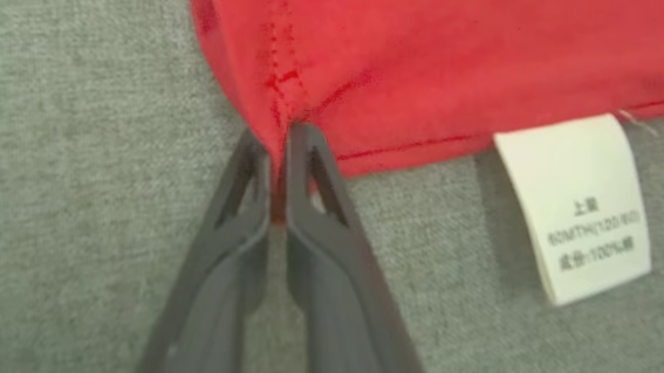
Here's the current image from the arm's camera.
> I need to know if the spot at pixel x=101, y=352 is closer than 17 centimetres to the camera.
yes
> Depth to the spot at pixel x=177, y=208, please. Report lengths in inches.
3.7 inches or so.
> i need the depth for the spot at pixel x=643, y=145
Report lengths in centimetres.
Close to 13.1 centimetres.
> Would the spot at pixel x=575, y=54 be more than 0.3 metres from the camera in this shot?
no
